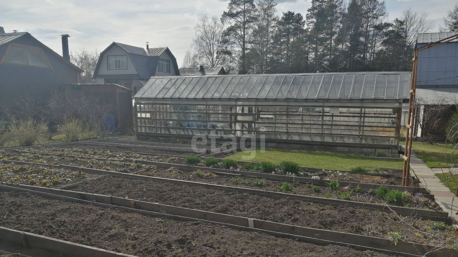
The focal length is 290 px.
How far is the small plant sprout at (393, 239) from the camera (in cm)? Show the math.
Endpoints: (387, 232), (398, 242)
Actual size ≈ 21.9 cm
Size in the image = √((398 − 387)² + (242 − 232)²) = 15 px
Distance = focal length × actual size / size in the image = 290 × 21.9 / 15 = 423.4 cm
